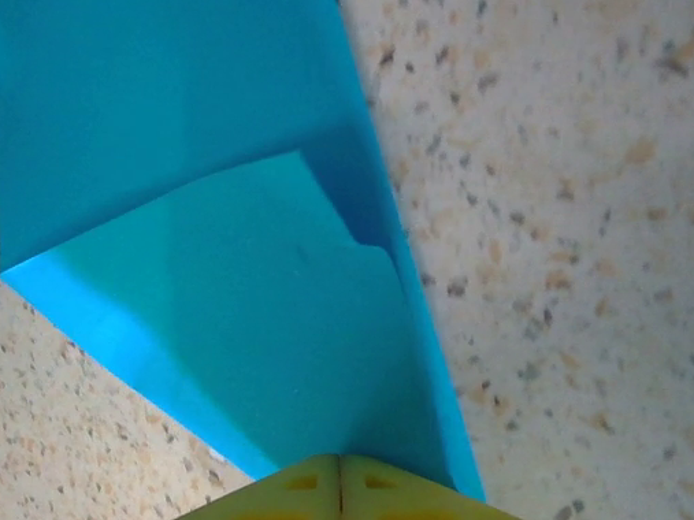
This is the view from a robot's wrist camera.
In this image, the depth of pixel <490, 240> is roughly 0.080 m.
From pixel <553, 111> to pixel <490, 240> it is 0.020 m.
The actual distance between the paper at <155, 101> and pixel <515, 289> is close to 0.080 m.
